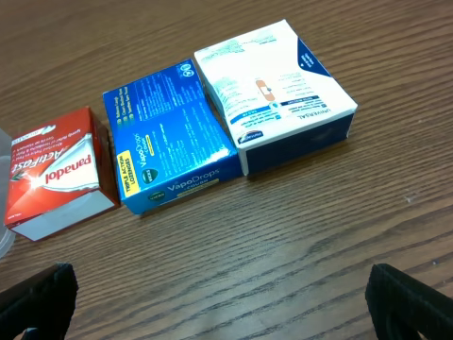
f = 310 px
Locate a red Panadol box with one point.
(55, 175)
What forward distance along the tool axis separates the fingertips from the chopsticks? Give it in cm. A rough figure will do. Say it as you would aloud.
Not in view
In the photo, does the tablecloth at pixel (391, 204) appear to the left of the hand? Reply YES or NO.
Tablecloth not visible
